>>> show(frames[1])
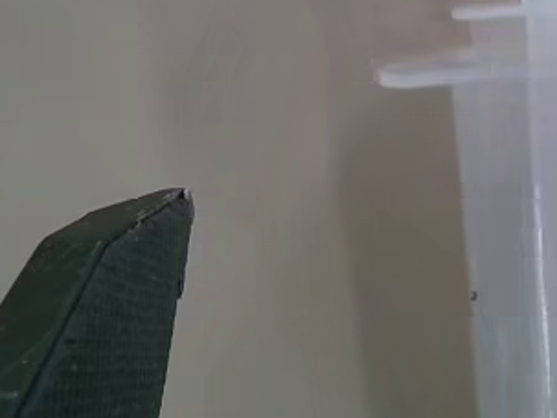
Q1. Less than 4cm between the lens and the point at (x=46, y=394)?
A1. No

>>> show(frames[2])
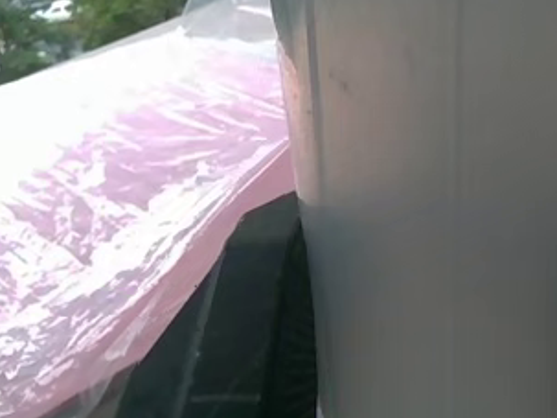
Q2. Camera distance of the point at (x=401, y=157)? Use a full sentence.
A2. As far as I can tell, the point at (x=401, y=157) is 6.9cm from the camera.

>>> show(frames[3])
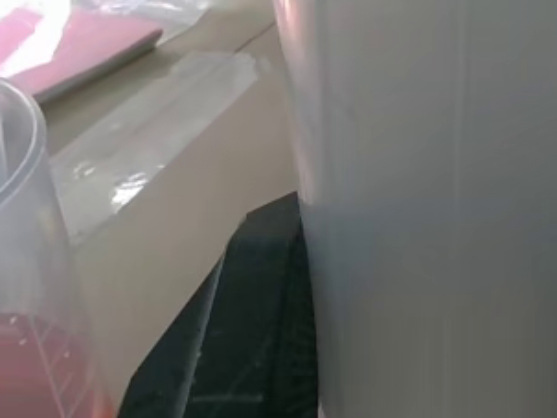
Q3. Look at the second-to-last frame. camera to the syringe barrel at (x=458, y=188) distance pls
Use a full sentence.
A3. The syringe barrel at (x=458, y=188) appears at a camera distance of 6.8cm.

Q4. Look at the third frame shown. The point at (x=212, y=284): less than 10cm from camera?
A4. Yes

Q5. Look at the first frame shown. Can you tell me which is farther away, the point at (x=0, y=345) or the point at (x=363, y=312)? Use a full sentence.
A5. Comparing the point at (x=0, y=345) with the point at (x=363, y=312), the object at greater depth is the point at (x=363, y=312).

